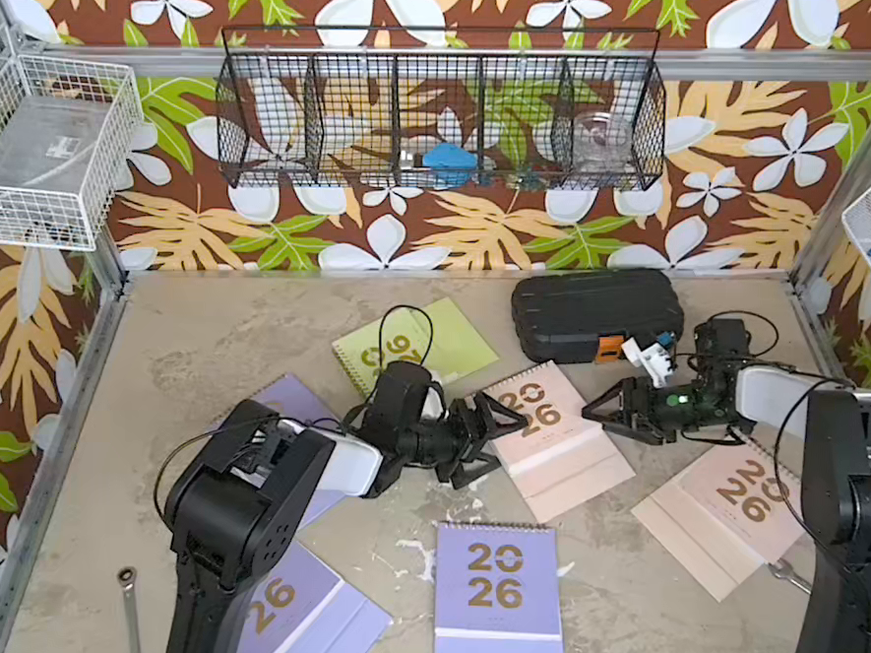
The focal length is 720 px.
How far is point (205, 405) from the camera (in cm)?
106.7
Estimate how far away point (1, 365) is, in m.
0.954
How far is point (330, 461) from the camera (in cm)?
62.0
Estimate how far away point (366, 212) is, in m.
1.180
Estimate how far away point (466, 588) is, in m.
0.881
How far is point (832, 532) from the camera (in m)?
0.570
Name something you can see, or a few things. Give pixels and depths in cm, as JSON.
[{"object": "small silver wrench", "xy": [127, 575], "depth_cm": 90.2}]
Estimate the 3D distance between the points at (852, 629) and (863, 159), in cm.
75.0
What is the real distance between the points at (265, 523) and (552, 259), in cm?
83.5
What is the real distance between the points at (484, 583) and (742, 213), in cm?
72.7
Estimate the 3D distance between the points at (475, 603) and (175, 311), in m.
0.681
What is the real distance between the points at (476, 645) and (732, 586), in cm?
33.2
